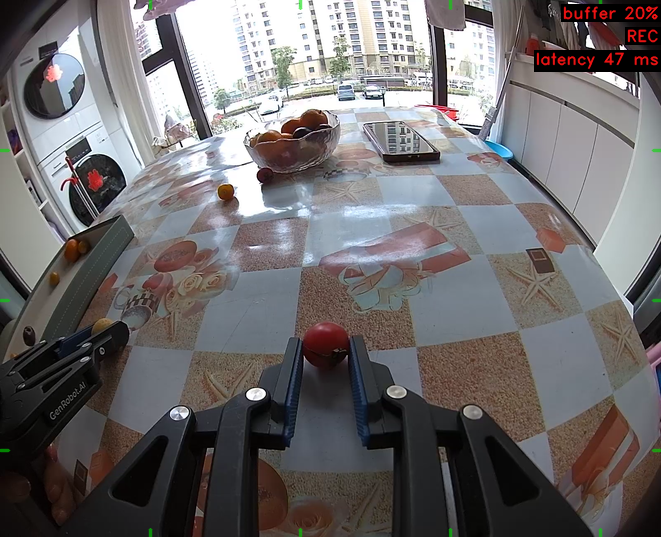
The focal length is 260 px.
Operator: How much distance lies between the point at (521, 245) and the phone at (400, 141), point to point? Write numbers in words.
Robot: Eight inches
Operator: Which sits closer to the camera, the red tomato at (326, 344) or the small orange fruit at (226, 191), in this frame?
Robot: The red tomato
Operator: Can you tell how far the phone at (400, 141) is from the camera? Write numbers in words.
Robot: Twelve inches
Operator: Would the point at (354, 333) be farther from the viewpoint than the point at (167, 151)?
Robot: No
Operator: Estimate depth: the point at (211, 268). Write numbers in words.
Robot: Seven inches
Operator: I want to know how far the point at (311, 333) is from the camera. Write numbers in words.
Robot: Five inches
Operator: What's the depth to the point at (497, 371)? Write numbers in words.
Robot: Four inches
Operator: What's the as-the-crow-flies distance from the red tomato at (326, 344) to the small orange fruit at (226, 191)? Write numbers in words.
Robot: Nine inches
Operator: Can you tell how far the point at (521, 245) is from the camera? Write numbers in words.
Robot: Six inches
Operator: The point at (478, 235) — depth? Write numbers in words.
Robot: Seven inches
